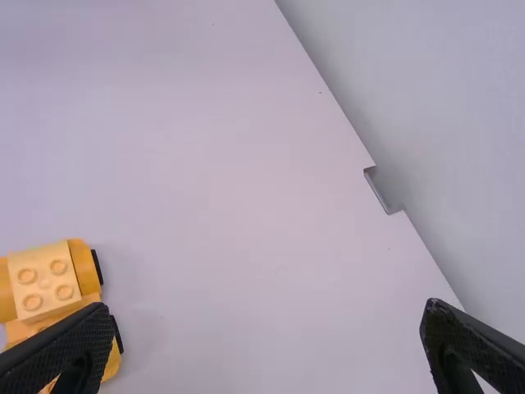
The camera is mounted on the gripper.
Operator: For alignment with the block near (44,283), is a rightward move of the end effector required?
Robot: no
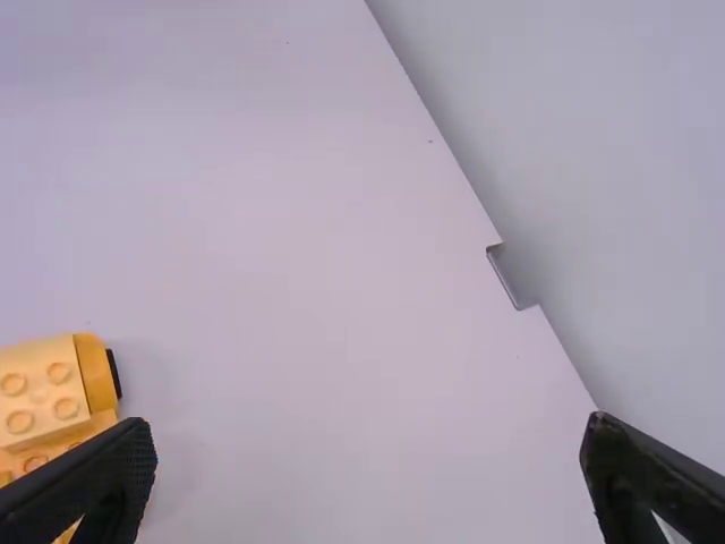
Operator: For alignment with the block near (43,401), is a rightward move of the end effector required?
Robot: no
